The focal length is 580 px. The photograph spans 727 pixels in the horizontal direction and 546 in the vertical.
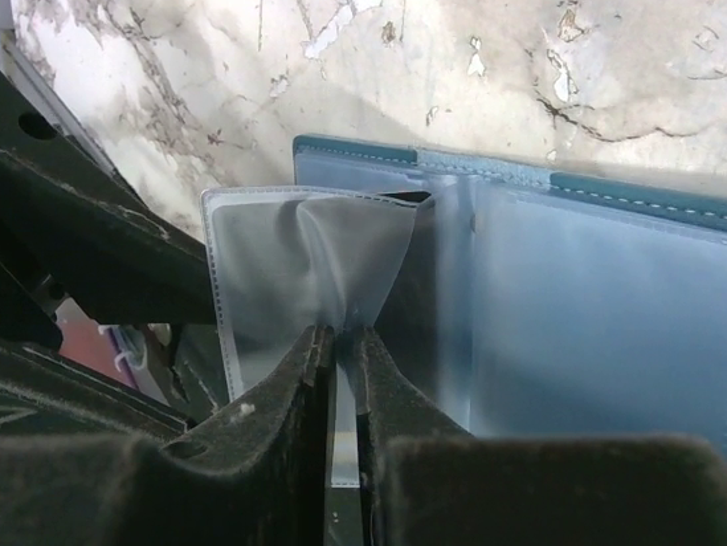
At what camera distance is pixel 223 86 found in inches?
8.86

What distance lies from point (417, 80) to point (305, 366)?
80 mm

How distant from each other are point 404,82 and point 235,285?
6.8 cm

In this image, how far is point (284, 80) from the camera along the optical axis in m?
0.192

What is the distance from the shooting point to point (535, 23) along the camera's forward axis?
0.117m

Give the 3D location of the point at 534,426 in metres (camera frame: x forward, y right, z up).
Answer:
(0.134, 0.040, -0.036)

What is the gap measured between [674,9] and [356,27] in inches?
3.40

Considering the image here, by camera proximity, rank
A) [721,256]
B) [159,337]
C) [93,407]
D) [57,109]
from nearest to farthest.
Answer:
1. [721,256]
2. [93,407]
3. [159,337]
4. [57,109]

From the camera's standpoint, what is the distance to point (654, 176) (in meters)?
0.106

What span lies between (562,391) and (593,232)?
0.120 ft

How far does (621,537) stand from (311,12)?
6.78 inches

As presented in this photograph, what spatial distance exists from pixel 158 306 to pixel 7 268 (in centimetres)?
4.8

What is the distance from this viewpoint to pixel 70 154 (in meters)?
0.152

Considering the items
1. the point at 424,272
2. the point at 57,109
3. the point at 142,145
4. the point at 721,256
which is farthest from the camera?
the point at 57,109

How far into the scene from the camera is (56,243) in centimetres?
15.9

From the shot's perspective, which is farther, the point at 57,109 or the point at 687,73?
the point at 57,109

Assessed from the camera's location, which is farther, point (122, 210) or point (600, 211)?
point (122, 210)

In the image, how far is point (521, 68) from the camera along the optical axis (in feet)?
0.401

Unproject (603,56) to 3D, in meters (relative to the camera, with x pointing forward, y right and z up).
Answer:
(0.108, 0.046, 0.041)

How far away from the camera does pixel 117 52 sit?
308 millimetres

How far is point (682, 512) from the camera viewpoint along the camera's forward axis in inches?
1.20

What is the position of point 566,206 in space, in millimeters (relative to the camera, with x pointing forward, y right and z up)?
(116, 41, 14)
